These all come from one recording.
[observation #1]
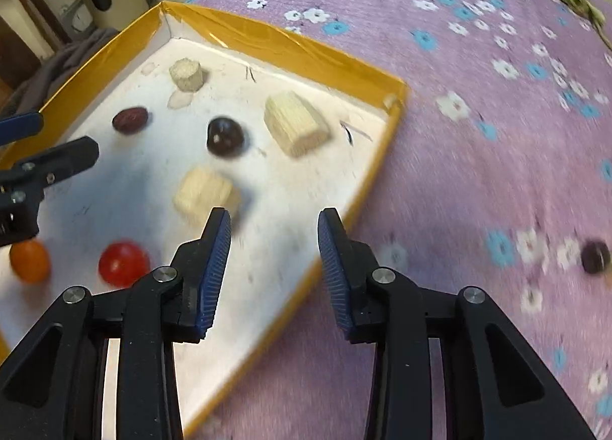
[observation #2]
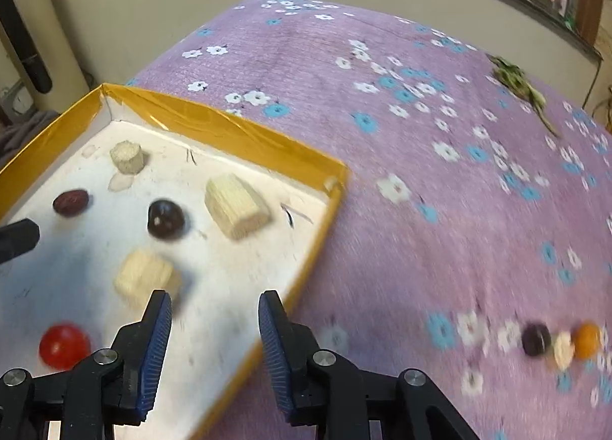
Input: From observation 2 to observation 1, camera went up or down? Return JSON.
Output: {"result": "down"}
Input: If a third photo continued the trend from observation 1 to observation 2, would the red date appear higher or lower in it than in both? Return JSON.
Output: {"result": "lower"}
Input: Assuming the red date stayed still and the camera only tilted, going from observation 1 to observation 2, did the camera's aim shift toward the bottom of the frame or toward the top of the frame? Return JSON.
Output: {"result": "toward the top of the frame"}
